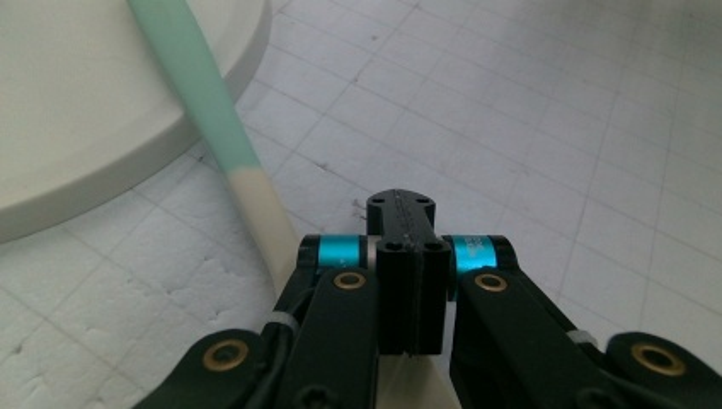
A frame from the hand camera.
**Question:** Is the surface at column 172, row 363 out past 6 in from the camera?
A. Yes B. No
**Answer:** B. No

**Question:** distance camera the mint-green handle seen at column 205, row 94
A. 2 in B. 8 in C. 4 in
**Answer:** C. 4 in

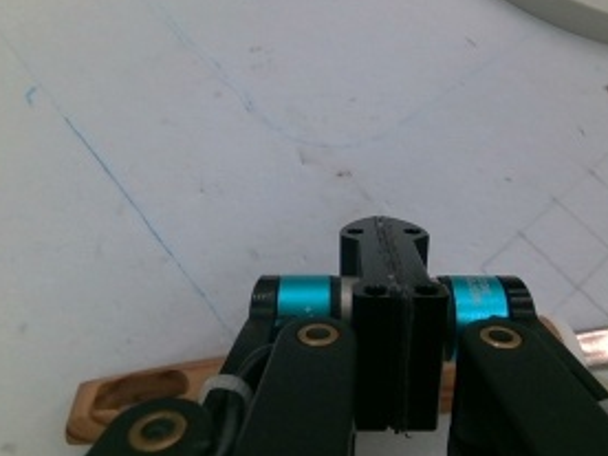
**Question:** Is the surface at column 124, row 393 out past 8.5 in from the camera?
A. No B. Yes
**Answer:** A. No

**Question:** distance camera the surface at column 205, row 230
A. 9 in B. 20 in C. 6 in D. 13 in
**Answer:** C. 6 in

